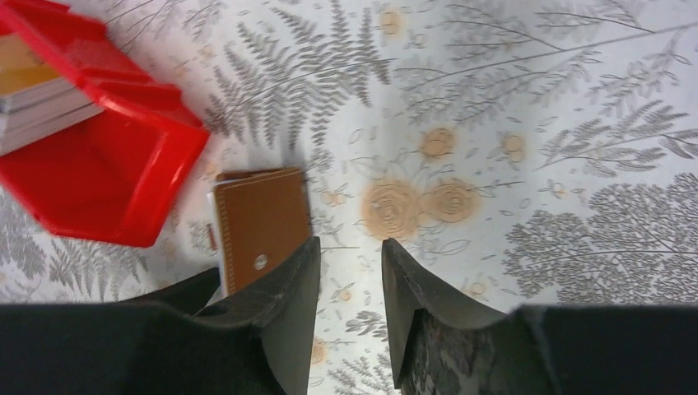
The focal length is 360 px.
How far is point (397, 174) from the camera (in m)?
0.24
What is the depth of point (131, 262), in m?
0.35
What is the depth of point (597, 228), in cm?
20.7
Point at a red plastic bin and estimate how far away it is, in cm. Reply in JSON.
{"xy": [95, 178], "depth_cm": 30.2}
